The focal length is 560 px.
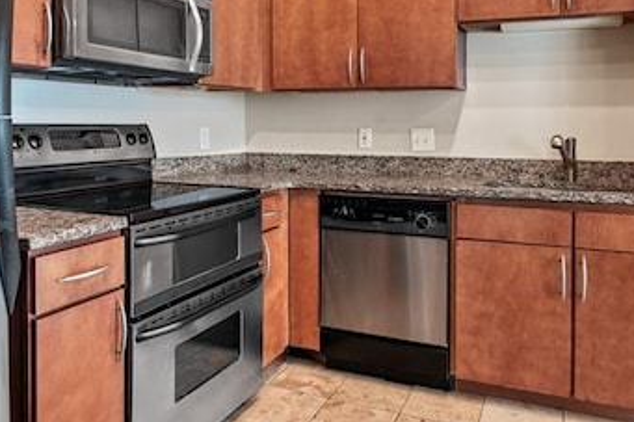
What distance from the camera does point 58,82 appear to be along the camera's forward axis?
2160mm

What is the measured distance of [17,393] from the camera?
56.3 inches

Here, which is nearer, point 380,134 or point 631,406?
point 631,406

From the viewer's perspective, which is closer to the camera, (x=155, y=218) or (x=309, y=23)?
(x=155, y=218)

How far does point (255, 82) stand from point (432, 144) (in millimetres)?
971

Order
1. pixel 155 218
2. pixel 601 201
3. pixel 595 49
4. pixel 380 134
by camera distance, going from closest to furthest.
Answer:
1. pixel 155 218
2. pixel 601 201
3. pixel 595 49
4. pixel 380 134

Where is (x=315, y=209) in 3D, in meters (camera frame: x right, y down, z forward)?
(-0.01, -0.02, 2.60)

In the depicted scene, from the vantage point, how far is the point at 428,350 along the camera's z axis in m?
2.50

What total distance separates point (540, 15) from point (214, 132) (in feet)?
5.77

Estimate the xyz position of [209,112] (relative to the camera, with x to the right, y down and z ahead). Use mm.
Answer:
(-584, -545, 3033)

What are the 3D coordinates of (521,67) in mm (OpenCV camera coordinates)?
(1001, -703, 2655)

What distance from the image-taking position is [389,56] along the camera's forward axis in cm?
263

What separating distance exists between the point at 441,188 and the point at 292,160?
1.12 meters

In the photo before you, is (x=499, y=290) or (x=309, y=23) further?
(x=309, y=23)

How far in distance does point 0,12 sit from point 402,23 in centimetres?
183

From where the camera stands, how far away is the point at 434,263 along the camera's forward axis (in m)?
2.41

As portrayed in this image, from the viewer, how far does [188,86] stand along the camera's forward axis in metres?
2.72

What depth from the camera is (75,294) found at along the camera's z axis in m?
1.51

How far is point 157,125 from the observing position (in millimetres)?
2667

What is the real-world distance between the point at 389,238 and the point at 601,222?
2.76 feet

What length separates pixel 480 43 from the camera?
2.73 metres

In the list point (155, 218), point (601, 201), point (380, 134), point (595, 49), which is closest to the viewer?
point (155, 218)

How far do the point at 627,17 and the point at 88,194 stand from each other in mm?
2277
